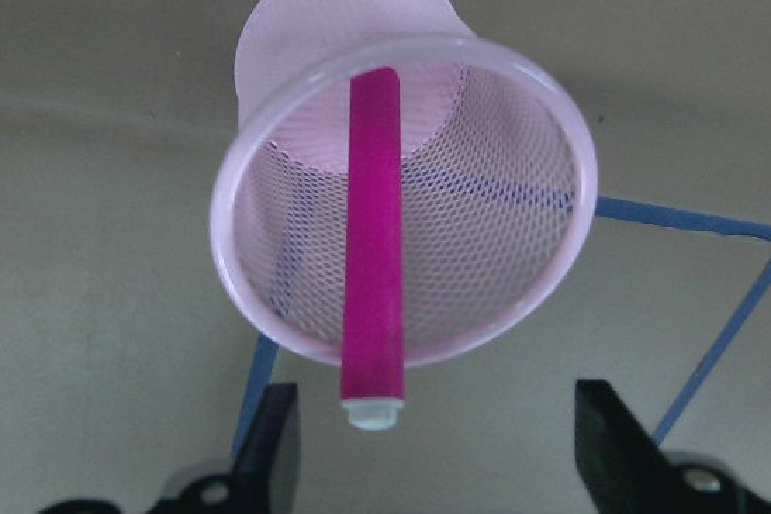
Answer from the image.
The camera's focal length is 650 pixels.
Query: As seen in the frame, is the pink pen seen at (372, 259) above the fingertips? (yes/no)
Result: yes
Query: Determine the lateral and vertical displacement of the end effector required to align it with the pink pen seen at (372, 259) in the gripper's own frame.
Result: left: 0.016 m, up: 0.035 m
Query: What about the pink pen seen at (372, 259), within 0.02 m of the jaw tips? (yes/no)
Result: no
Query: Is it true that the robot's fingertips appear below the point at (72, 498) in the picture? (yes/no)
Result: no
